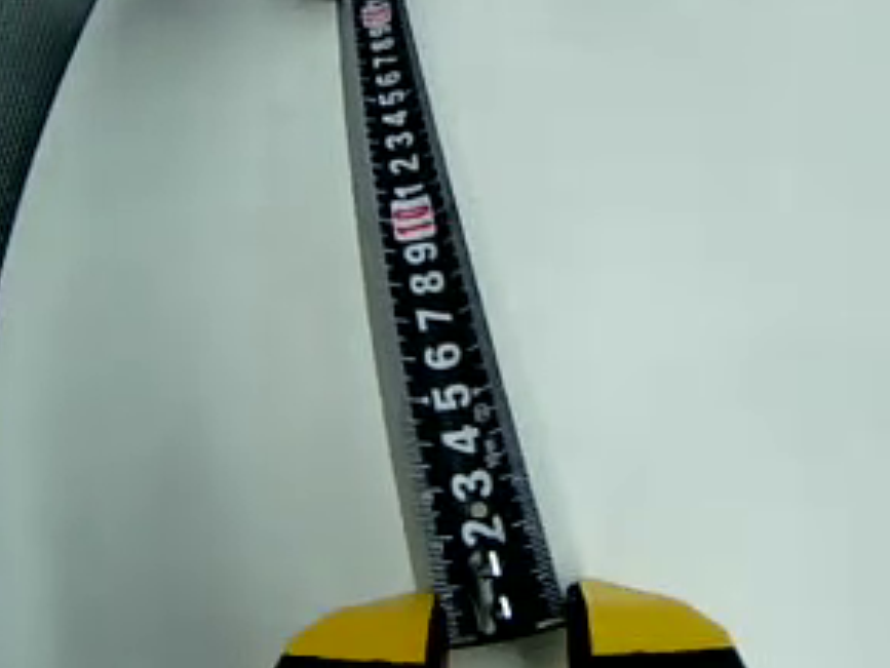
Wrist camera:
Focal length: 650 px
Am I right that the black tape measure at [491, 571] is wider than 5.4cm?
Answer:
nope
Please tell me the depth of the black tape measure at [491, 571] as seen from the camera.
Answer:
0.113m or so.
